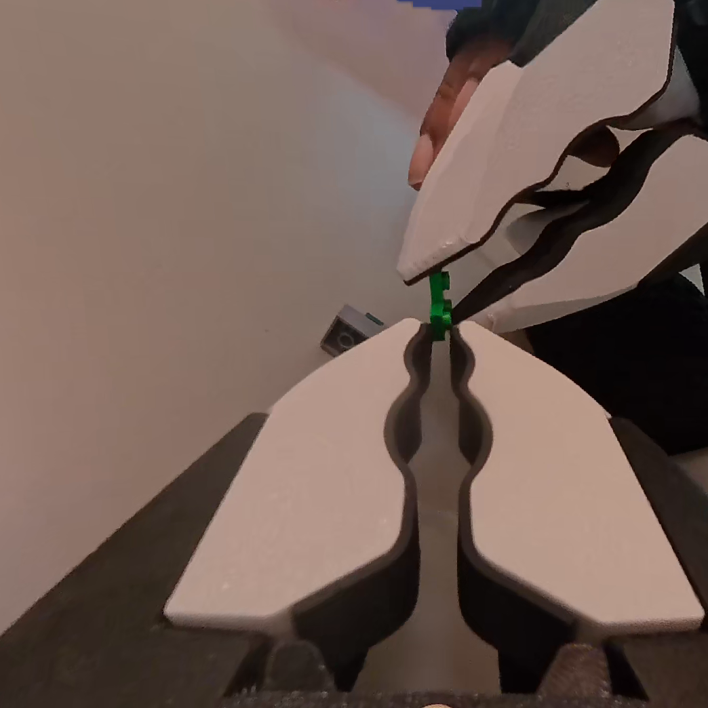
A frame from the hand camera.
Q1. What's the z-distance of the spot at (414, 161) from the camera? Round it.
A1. 17cm

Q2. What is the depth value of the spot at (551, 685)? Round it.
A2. 5cm

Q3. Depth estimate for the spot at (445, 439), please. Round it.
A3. 21cm

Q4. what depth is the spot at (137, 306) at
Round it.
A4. 19cm

